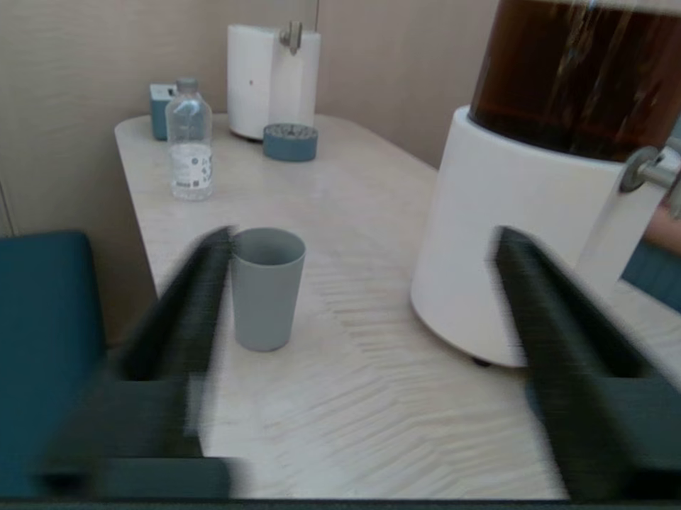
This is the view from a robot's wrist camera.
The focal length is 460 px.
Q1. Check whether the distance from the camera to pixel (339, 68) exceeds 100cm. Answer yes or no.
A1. yes

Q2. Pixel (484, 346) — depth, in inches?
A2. roughly 18.9in

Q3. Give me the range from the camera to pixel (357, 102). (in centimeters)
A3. roughly 147.6cm

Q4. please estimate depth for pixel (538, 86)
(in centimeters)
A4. roughly 39.0cm

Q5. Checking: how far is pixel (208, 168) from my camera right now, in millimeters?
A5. roughly 754mm

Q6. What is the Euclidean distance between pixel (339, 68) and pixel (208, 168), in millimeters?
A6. roughly 782mm

